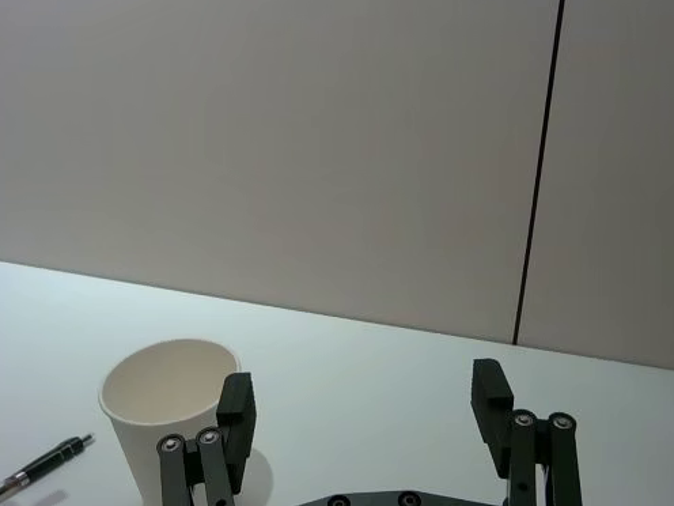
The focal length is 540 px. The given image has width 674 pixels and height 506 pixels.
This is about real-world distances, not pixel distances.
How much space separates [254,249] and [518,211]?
0.968ft

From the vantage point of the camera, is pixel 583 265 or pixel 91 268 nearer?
pixel 583 265

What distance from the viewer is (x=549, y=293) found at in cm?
53.6

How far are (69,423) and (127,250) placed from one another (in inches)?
9.81

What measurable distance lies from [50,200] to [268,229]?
29.7 cm

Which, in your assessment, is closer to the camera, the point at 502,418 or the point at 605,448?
the point at 502,418

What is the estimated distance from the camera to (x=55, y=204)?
0.682 metres

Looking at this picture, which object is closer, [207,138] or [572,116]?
[572,116]

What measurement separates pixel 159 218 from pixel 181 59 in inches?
7.71

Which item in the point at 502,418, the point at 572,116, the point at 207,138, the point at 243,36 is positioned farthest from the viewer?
the point at 207,138

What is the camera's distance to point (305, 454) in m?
0.459

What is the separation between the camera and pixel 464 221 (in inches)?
20.81

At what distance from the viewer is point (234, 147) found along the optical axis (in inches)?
22.37

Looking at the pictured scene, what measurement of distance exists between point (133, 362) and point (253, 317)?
25.2 centimetres

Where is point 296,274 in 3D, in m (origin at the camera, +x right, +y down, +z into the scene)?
(-0.046, 0.024, 0.622)

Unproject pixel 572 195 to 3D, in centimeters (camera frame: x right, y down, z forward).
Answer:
(21.7, -5.3, 48.3)

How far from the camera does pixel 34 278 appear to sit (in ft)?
2.319

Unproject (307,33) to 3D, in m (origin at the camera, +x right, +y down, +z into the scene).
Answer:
(-0.027, -0.204, 0.488)

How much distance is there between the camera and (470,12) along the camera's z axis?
0.438 m

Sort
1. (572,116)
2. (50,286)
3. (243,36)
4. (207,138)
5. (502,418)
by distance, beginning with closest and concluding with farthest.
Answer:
(502,418) < (572,116) < (243,36) < (207,138) < (50,286)

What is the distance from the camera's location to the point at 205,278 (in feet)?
2.184

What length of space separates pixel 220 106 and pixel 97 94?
0.495ft

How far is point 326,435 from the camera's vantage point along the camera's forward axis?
47.4 centimetres
